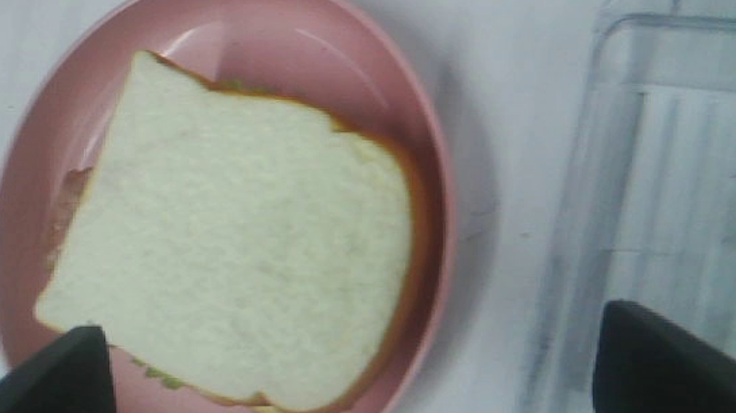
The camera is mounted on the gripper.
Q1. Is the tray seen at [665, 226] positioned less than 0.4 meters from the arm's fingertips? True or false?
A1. true

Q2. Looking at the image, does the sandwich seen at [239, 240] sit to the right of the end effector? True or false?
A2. false

